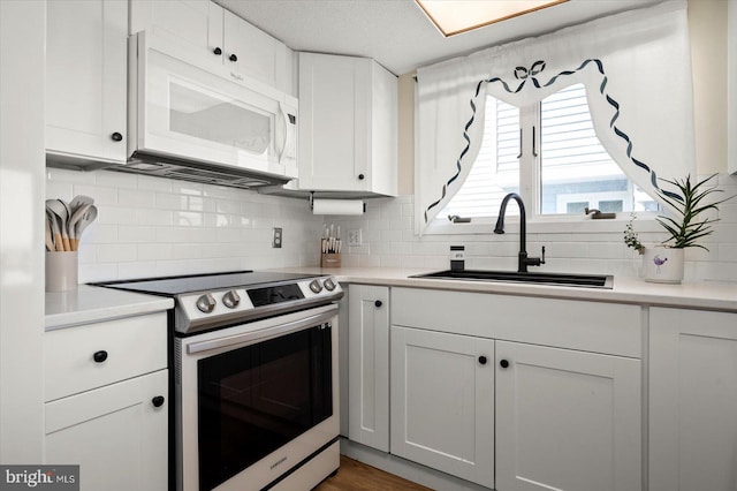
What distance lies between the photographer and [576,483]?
1.50m

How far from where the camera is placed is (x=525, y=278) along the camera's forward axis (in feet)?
6.66

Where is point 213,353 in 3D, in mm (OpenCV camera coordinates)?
(-534, 371, 1378)

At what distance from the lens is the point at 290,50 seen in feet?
7.49

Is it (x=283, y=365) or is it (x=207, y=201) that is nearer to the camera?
(x=283, y=365)

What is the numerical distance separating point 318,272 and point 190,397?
1.08 metres

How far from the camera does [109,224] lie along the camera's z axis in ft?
5.74

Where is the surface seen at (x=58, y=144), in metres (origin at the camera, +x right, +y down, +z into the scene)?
(-1.05, -0.34, 1.36)

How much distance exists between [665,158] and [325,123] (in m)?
1.73

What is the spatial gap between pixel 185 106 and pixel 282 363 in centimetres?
112

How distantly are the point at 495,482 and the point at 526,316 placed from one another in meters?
0.71

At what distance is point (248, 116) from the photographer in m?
1.86

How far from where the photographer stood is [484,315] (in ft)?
5.55

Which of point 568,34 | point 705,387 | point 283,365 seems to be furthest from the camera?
point 568,34

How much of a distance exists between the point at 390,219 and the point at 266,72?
3.85 ft

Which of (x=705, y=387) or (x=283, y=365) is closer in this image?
(x=705, y=387)

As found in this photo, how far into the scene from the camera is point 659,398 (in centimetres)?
136

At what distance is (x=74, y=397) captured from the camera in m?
1.07

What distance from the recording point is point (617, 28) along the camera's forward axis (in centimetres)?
196

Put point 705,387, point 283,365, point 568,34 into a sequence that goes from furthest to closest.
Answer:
point 568,34
point 283,365
point 705,387

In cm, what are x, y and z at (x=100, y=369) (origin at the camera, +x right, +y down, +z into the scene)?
(-76, 35, 113)

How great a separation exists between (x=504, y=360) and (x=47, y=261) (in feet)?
5.78
